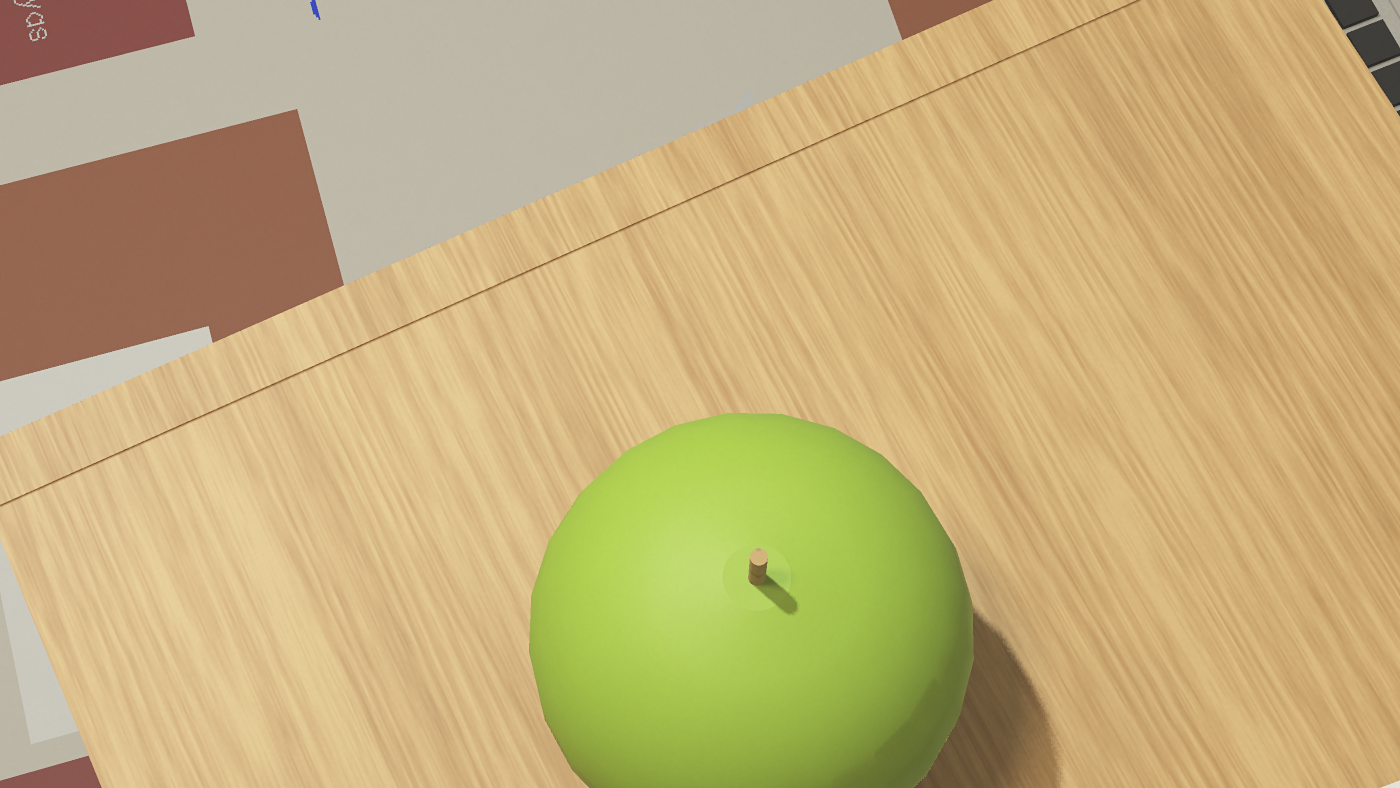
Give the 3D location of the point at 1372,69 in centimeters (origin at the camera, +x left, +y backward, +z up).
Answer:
(-26.5, -95.8, 12.8)

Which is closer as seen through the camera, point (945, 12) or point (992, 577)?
point (992, 577)

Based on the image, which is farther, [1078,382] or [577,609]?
[1078,382]

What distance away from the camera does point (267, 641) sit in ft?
1.333

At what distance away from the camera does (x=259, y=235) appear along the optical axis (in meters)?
0.945

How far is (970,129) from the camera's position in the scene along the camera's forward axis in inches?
17.34

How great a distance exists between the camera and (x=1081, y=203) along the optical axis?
435mm

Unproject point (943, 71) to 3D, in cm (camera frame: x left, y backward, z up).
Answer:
(-4.4, -44.4, 5.9)

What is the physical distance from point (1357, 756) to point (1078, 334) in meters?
0.086

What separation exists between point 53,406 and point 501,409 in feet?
1.774

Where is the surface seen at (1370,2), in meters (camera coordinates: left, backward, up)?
(-0.266, -0.965, 0.155)

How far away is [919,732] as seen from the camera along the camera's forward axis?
1.163 ft

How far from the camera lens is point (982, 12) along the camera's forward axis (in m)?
0.448

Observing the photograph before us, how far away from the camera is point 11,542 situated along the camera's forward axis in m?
0.412

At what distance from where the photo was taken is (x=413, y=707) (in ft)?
1.321

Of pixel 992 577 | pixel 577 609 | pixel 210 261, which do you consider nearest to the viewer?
pixel 577 609

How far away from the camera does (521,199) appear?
95.1cm

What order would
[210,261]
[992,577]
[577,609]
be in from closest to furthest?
[577,609]
[992,577]
[210,261]

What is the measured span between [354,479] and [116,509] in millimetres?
41

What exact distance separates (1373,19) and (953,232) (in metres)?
0.589

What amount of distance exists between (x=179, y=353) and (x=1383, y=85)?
1.569 ft

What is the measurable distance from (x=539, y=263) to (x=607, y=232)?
0.53 inches
